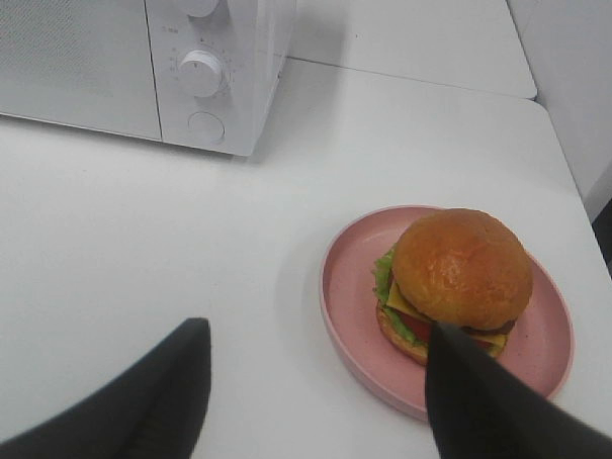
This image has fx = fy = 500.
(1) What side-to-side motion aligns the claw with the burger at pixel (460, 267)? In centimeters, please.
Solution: Right by 9.2 cm.
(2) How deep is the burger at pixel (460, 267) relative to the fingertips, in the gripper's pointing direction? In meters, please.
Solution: 0.191 m.
